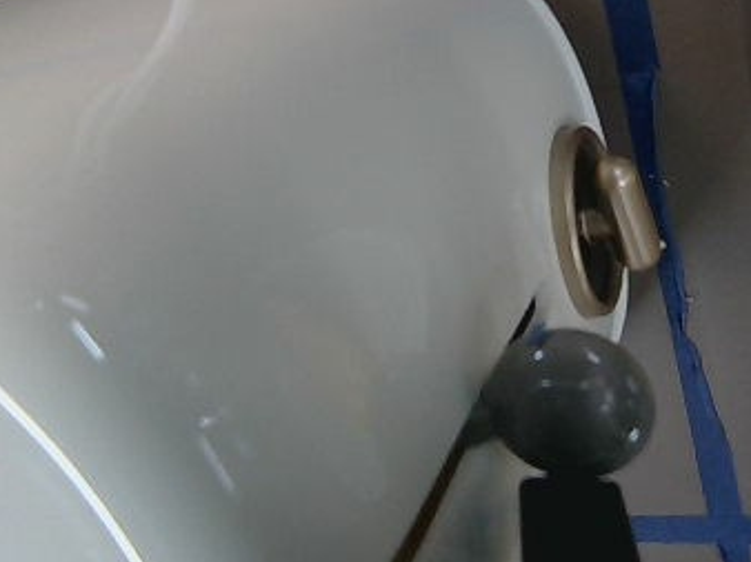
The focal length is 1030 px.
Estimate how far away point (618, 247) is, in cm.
21.5
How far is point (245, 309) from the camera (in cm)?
12.6
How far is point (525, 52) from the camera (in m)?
0.21
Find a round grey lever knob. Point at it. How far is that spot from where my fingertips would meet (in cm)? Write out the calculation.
Where the fingertips would meet: at (571, 550), depth ≈ 16.0 cm
Round grey lever knob: at (569, 405), depth ≈ 15.9 cm
Ahead = object depth - fingertip depth = 15.9 - 16.0 = -0.1 cm
Right of the fingertips ≈ 0.0 cm
Down from the fingertips ≈ -2.3 cm
Distance = √(ahead² + right² + down²) = √((-0.1)² + 0.0² + (-2.3)²) = 2.3 cm
